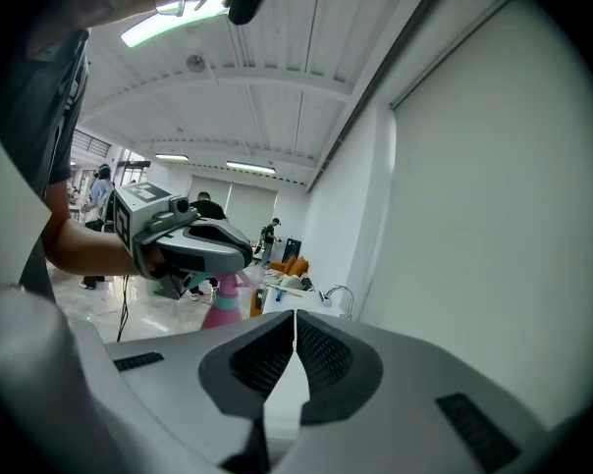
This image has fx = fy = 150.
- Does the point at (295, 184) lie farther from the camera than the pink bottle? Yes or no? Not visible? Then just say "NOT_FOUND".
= Yes
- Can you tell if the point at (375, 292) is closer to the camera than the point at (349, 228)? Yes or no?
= Yes
